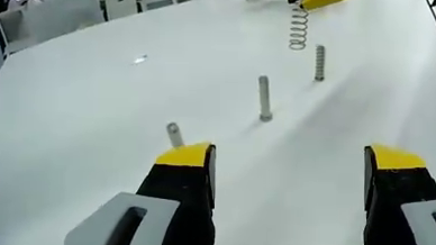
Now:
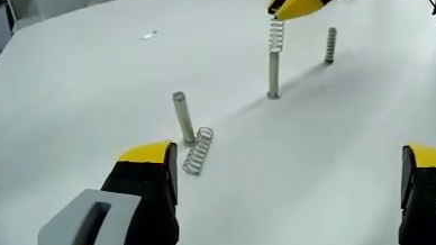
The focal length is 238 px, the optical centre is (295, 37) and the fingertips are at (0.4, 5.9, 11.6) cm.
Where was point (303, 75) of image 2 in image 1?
[295, 95]
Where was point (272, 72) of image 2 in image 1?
[263, 94]
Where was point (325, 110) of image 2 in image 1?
[317, 129]
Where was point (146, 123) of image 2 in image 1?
[144, 149]
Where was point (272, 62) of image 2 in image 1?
[262, 85]
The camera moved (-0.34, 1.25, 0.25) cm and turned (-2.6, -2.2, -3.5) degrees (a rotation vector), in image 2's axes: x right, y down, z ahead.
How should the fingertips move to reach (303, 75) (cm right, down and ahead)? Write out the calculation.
Match in image 1: (295, 95)
Lens distortion: small
With the camera's turn undone = (295, 95) rotated by (2.6, 2.2, 3.5) degrees = (301, 84)
Disparity in y = 84 - 75 = 9 px, too small to triangulate
Estimated depth ≈ 34.7 cm
Right of the camera = (x - centre x) × depth / focal length = (303 - 295) × 34.7 / 238 = 1.2 cm
Down from the camera = (y - centre y) × depth / focal length = (75 - 37) × 34.7 / 238 = 5.5 cm
From the fingertips = (right, down, depth) - fingertips = (1.2, 5.5, 34.7) - (0.4, 5.9, 11.6) = (0.8, -0.4, 23.1) cm
Between the fingers? no
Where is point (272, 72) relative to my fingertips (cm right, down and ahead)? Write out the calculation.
Match in image 1: (263, 94)
Lens distortion: small
With the camera's turn undone = (263, 94) rotated by (2.6, 2.2, 3.5) degrees = (269, 81)
Disparity in y = 81 - 72 = 9 px, too small to triangulate
Estimated depth ≈ 27.8 cm
Right of the camera = (x - centre x) × depth / focal length = (272 - 295) × 27.8 / 238 = -2.7 cm
Down from the camera = (y - centre y) × depth / focal length = (72 - 37) × 27.8 / 238 = 4.1 cm
From the fingertips = (right, down, depth) - fingertips = (-2.7, 4.1, 27.8) - (0.4, 5.9, 11.6) = (-3.1, -1.8, 16.2) cm
Between the fingers? no
